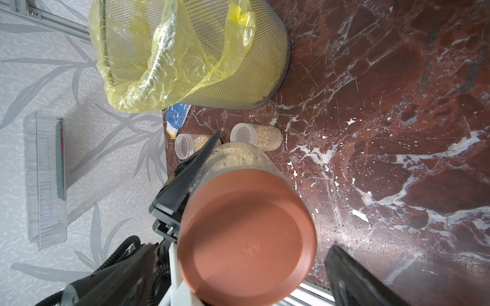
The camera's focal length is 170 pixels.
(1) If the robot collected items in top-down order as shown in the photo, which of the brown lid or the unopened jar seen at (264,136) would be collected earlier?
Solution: the unopened jar
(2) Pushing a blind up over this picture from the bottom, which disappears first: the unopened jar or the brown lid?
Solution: the brown lid
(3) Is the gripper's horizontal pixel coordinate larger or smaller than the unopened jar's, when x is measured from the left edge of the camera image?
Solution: smaller
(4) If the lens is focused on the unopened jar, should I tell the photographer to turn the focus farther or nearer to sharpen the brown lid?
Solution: nearer
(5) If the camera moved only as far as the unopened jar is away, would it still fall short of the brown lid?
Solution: no
